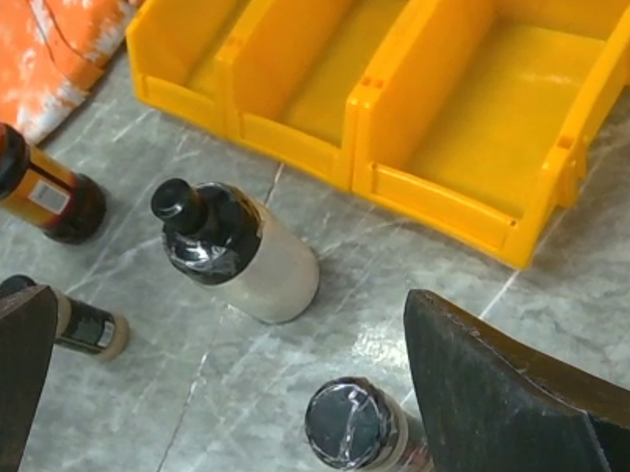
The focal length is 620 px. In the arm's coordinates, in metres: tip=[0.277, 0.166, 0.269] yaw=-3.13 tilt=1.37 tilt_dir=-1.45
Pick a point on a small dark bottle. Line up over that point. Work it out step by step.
Small dark bottle: pixel (358, 432)
Where the gripper would land: (461, 438)
Offset right in the image ≈ -0.023 m
Offset up in the image ≈ -0.009 m
Image right, in the arm's axes = (cos(yaw), sin(yaw)) = (cos(-3.13), sin(-3.13)) = (-1.000, -0.012)
Image up, in the arm's axes = (-sin(yaw), cos(yaw)) = (0.012, -1.000)
Move = offset right · image right + offset up · image up = -0.023 · (-1.000, -0.012) + (-0.009) · (0.012, -1.000) = (0.023, 0.009) m
Goal = tip + move = (0.277, 0.166) + (0.023, 0.009) = (0.300, 0.175) m
Length of the move = √(0.023² + 0.009²) = 0.025 m
Lined up before the move (within 0.02 m)? 0.025 ≥ 0.02, so no
